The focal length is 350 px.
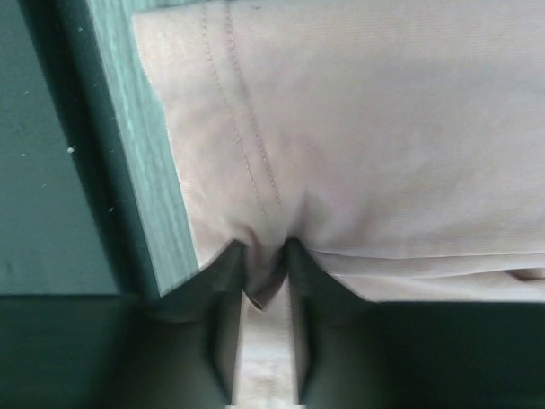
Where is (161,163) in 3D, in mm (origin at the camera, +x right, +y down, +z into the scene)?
(-43, -16, 135)

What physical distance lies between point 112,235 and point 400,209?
0.12m

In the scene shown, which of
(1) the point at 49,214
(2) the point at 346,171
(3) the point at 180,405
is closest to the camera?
(3) the point at 180,405

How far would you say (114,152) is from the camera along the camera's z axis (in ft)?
0.44

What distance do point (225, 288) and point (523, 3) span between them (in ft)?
0.39

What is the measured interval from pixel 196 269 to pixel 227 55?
0.10 meters

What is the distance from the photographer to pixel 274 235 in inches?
5.41

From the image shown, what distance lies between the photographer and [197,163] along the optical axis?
0.424 feet

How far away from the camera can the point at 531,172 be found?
123mm

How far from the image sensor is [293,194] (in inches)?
5.12

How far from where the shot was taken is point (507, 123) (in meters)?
0.12

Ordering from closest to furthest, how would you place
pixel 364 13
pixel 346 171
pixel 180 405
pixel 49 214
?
pixel 180 405, pixel 364 13, pixel 346 171, pixel 49 214

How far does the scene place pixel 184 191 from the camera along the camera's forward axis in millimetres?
137

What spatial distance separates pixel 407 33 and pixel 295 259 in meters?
0.08

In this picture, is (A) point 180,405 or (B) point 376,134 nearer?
(A) point 180,405

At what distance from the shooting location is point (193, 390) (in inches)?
2.66

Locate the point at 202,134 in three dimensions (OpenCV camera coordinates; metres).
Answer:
(-0.025, -0.025, 0.124)

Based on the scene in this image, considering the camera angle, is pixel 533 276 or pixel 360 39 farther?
pixel 533 276

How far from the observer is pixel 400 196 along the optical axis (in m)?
0.13

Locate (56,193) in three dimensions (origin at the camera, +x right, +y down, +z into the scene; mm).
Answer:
(-88, -4, 142)

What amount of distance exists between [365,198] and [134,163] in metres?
0.09

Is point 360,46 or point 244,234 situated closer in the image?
point 360,46

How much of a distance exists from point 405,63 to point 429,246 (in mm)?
69
